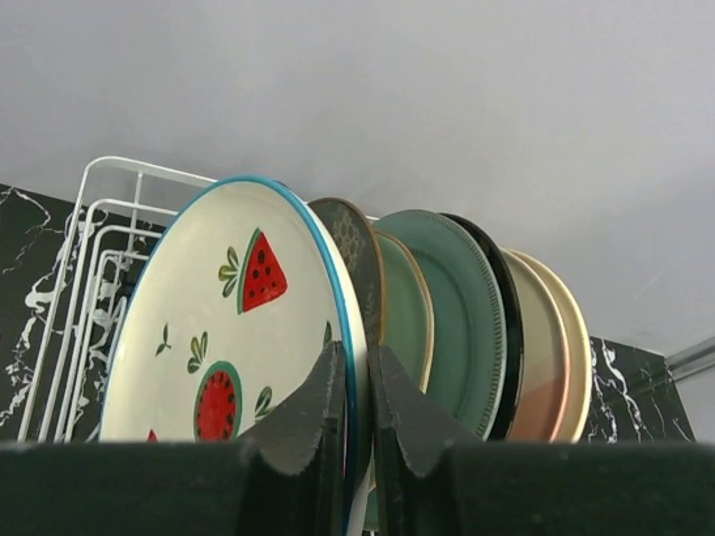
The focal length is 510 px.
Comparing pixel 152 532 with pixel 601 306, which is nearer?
pixel 152 532

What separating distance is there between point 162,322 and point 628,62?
333 mm

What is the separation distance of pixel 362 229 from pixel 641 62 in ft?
0.731

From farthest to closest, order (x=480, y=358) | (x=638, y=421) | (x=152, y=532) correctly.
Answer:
1. (x=638, y=421)
2. (x=480, y=358)
3. (x=152, y=532)

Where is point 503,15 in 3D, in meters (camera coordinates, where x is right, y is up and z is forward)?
(0.090, 0.155, 0.316)

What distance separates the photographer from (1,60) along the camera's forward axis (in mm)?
343

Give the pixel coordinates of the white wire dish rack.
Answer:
[98, 230]

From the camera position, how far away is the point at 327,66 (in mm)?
346

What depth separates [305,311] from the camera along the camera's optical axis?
0.177 metres

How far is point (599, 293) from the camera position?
58.7 cm

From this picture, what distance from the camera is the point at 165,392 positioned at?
0.742 ft

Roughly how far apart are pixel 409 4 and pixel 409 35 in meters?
0.020

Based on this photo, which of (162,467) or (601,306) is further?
(601,306)

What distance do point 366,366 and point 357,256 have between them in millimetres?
172

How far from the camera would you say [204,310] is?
0.723 ft

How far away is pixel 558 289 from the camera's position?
349mm

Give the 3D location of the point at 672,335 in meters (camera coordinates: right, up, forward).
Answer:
(0.426, -0.091, 0.677)

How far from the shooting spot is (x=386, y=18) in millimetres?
318
